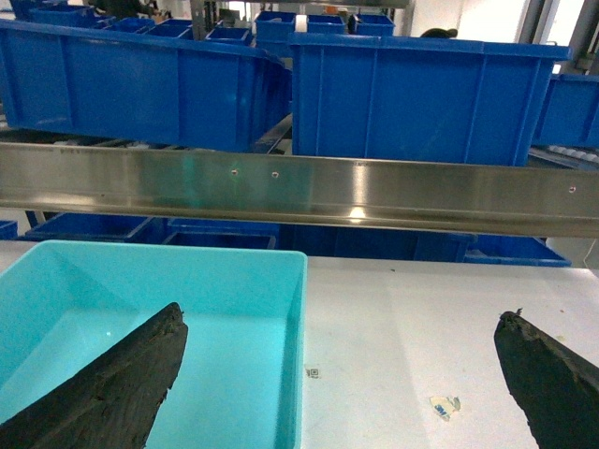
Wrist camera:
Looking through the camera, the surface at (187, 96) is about 635 millimetres away.
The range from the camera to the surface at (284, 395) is 383 millimetres.
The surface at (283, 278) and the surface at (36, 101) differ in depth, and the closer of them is the surface at (283, 278).
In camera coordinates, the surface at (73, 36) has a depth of 601 millimetres.
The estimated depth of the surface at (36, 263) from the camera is 424 millimetres.
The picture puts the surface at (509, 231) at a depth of 539 millimetres.
